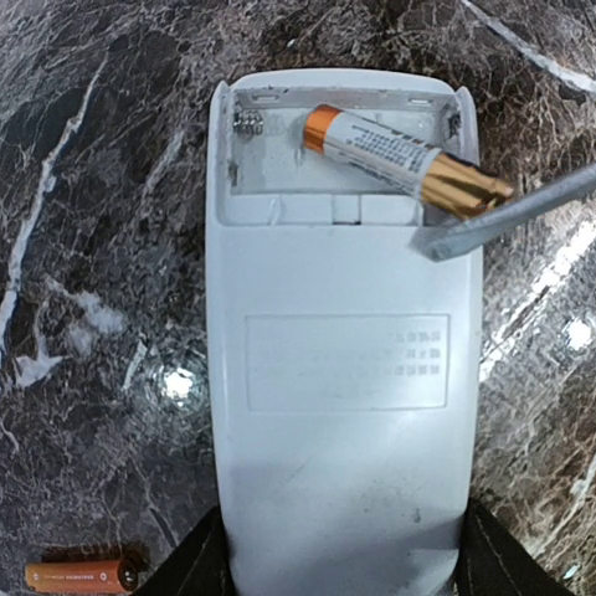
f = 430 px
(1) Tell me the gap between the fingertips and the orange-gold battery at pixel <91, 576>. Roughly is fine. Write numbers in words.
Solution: Three inches.
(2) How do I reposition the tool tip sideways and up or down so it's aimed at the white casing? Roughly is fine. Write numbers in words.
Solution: Zero inches left, two inches up.
